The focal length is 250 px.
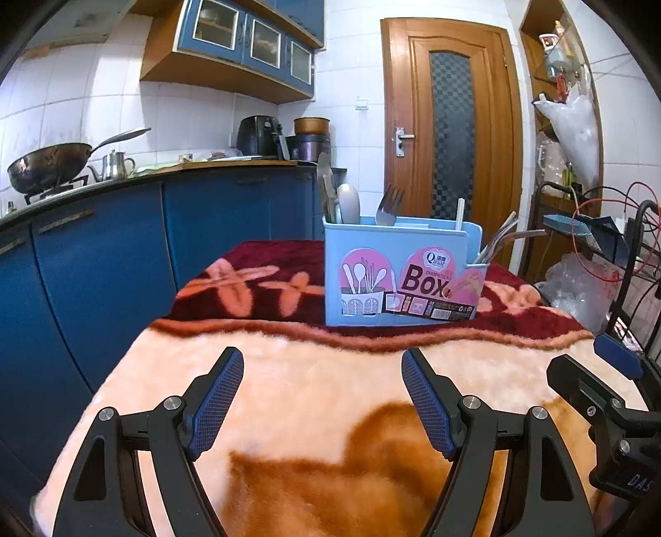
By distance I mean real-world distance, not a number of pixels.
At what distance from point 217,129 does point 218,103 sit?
0.566ft

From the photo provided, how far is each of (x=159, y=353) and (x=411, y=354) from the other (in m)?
0.227

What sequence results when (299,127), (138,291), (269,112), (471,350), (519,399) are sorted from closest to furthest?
(519,399) < (471,350) < (138,291) < (299,127) < (269,112)

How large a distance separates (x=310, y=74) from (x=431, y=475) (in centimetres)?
191.8

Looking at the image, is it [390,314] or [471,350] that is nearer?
[471,350]

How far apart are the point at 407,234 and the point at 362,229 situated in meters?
0.043

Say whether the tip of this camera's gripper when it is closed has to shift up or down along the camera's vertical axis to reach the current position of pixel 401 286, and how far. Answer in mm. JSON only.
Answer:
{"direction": "up", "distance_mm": 31}

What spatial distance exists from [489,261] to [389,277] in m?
0.127

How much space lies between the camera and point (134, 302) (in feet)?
1.750

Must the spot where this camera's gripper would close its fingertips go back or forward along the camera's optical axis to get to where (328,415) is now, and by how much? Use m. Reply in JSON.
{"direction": "forward", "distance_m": 0.028}

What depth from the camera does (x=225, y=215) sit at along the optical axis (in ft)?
2.565

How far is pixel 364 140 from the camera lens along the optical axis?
142.0 cm

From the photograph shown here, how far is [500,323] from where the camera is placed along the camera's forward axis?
251 millimetres

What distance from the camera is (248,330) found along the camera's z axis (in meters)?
0.246

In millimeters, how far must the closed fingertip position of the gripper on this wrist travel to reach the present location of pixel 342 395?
68

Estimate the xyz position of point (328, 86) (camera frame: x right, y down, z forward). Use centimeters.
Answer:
(2.2, -131.7, 134.3)

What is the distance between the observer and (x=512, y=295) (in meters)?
0.325

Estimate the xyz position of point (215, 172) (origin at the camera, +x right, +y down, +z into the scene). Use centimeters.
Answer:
(-34.4, -34.6, 69.2)

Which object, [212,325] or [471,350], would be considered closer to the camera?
[471,350]

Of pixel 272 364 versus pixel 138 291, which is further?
pixel 138 291

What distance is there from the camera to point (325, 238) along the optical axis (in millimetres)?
239

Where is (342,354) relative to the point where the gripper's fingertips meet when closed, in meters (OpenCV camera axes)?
(0.015, 0.028, 0.088)

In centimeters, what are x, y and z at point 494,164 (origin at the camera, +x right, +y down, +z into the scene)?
(97.2, -67.8, 111.2)

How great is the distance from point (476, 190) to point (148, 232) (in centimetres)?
154.9

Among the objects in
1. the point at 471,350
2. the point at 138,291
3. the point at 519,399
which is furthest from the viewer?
the point at 138,291

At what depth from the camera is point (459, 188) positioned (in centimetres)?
125.5

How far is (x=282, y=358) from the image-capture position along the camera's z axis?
21.2 centimetres
